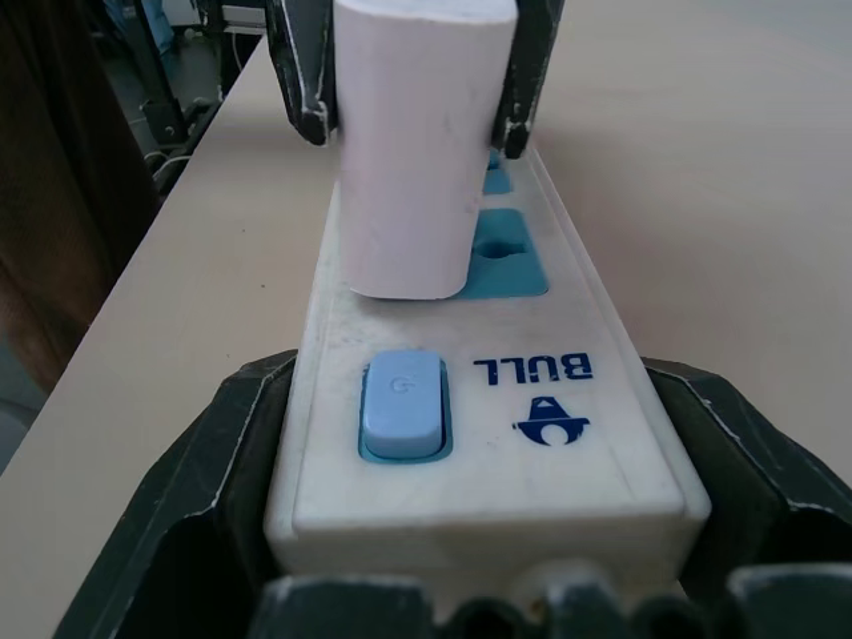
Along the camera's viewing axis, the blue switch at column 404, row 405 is 7 cm out.
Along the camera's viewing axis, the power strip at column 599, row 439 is 7 cm out.
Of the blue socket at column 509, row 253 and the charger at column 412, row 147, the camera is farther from the blue socket.
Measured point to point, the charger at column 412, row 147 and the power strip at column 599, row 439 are 5 cm apart.
